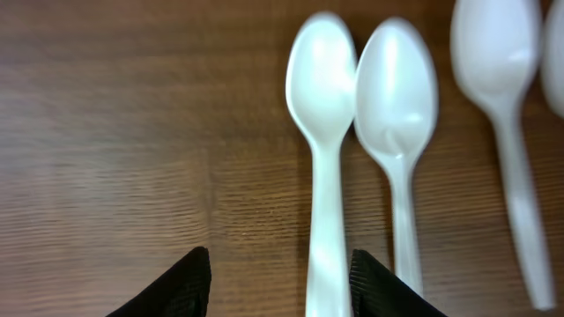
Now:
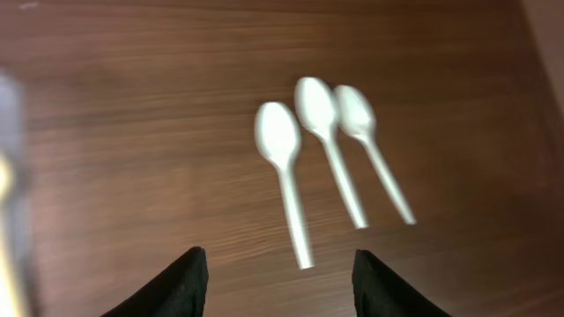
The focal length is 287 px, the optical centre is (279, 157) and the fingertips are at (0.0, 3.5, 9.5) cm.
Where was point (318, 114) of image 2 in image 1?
[493, 59]
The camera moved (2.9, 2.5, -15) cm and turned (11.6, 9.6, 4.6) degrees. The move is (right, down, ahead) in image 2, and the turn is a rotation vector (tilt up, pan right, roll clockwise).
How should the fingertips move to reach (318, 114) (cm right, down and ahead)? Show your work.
Same point in image 1: (493, 59)
Lens distortion: small
With the camera's turn undone = (493, 59) rotated by (-11.6, -9.6, -4.6) degrees = (413, 114)
Shift in x = 413 - 318 = 95 px
Pixels from centre = 413 - 279 = 134 px
Depth = (focal length * move right - pixels from centre * move ahead) / shift = (287 * 2.9 - 134 * (-15)) / 95 = (832.3 - (-2010)) / 95 = 2842.3 / 95 = 29.9 cm
Right of the camera = (x - centre x) * depth / focal length = (318 - 279) * 29.9 / 287 = 4.1 cm
Down from the camera = (y - centre y) * depth / focal length = (114 - 157) * 29.9 / 287 = -4.5 cm
Offset = (right, down, depth) - fingertips = (4.1, -4.5, 29.9) - (0.0, 3.5, 9.5) = (4.1, -8.0, 20.4) cm
Would closing now pinch that exact spot? no
